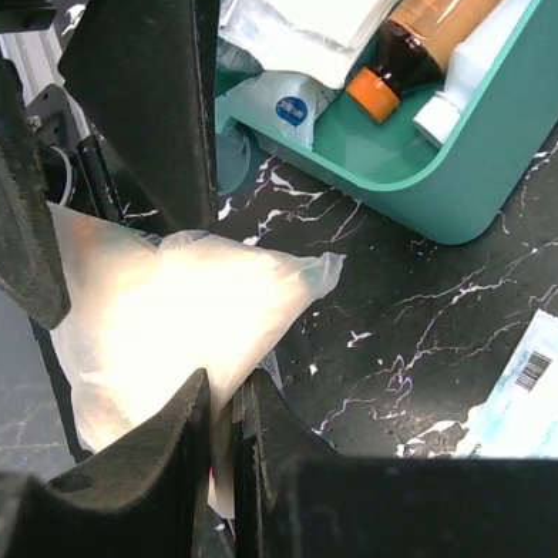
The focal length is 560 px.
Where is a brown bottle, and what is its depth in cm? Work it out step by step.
Location: (436, 16)
Edge pixels: (400, 3), (455, 46)
Apparent size = sqrt((455 - 400)^2 + (46 - 3)^2) = 70 px
Real size ≈ 3.7 cm
Depth = focal length * real size / apparent size = 560 * 3.7 / 70 = 29.6 cm
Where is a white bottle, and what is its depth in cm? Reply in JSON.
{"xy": [477, 51], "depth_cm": 26.9}
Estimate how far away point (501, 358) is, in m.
0.291
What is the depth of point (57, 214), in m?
0.162
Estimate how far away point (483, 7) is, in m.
0.279
